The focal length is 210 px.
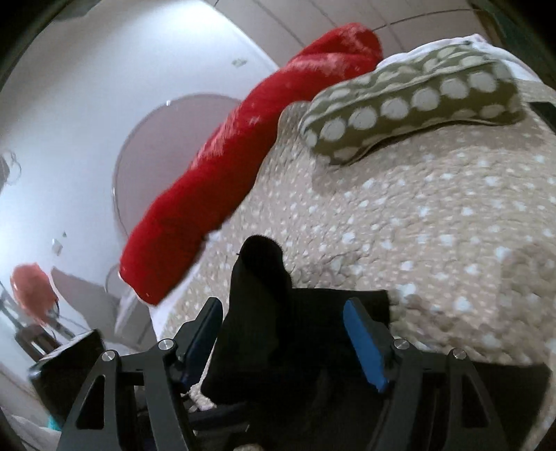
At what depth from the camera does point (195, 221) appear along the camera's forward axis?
51.8 cm

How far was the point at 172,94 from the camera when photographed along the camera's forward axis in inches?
47.15

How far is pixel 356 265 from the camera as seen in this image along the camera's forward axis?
0.676ft

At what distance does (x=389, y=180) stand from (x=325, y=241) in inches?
4.68

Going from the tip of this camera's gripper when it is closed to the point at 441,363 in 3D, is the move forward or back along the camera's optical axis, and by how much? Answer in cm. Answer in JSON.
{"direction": "back", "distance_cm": 7.2}

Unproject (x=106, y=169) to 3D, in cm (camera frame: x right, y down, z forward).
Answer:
(-117.3, -52.3, 103.8)

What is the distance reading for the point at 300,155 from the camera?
50.2cm

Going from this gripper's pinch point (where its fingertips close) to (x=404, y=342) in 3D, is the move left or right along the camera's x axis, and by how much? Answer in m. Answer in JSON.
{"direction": "right", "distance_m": 0.050}

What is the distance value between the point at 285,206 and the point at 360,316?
322 millimetres

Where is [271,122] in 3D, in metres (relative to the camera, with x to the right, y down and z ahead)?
(-0.020, -0.335, 0.509)

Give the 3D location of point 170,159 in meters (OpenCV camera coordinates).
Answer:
(-0.755, -0.602, 1.264)

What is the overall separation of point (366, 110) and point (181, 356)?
33.3cm

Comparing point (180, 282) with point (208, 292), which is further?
point (180, 282)

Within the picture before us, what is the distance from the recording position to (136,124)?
3.587 ft

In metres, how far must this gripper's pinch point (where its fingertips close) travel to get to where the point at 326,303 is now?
0.063

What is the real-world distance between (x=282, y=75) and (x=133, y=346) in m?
1.601

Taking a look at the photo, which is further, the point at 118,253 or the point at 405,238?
the point at 118,253

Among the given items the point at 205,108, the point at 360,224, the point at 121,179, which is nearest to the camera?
the point at 360,224

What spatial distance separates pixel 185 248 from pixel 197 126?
1267 mm

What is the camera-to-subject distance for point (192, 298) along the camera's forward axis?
1.306 feet

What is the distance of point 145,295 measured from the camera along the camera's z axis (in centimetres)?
47.9

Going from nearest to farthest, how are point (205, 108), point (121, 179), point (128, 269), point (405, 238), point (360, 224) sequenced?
point (405, 238), point (360, 224), point (128, 269), point (121, 179), point (205, 108)

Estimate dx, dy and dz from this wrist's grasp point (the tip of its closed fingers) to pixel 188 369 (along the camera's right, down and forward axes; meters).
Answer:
(-0.035, 0.009, -0.065)

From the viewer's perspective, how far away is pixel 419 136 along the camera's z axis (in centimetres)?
24.0

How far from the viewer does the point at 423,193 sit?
0.644ft

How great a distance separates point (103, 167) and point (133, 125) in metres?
0.367

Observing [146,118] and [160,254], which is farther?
[146,118]
